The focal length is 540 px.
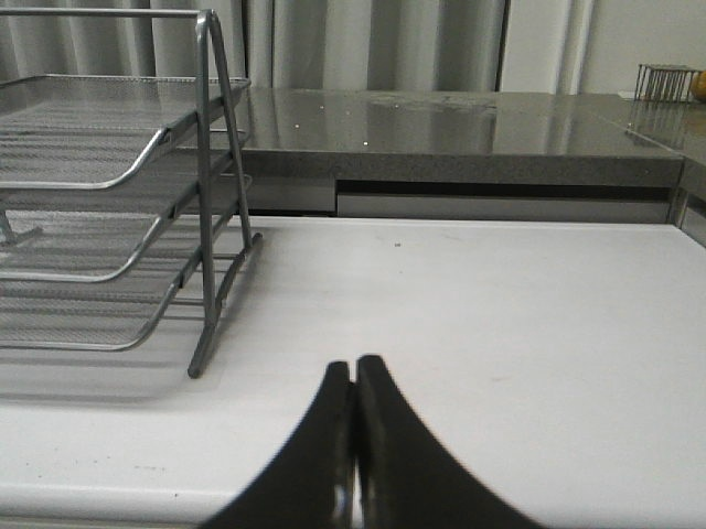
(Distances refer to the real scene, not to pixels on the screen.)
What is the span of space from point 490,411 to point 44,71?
1363mm

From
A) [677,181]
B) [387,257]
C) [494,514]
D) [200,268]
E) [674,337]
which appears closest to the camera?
[494,514]

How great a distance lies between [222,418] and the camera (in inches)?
15.57

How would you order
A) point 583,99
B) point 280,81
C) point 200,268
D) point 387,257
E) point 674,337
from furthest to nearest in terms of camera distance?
1. point 280,81
2. point 583,99
3. point 387,257
4. point 200,268
5. point 674,337

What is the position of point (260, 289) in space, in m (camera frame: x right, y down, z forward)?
(-0.094, 0.040, 0.574)

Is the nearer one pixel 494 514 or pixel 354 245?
pixel 494 514

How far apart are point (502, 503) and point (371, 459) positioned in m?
0.021

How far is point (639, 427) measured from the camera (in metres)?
0.393

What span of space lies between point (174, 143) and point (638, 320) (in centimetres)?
45.0

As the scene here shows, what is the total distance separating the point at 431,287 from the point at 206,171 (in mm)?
265

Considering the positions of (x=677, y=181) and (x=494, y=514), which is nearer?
(x=494, y=514)

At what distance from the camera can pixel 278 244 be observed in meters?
0.679

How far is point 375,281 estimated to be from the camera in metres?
0.593

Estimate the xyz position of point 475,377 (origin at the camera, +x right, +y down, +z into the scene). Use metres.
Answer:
(0.102, 0.102, 0.442)

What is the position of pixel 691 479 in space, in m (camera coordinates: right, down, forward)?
(0.218, 0.146, 0.349)

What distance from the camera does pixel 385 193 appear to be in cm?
75.3

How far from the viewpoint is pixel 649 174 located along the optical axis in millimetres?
718

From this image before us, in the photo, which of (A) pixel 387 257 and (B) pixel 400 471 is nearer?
(B) pixel 400 471

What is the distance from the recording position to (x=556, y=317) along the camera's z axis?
1.733ft

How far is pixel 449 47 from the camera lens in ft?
4.118

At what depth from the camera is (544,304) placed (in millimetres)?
553

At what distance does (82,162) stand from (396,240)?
1.257 ft

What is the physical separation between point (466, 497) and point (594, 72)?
4.446 feet
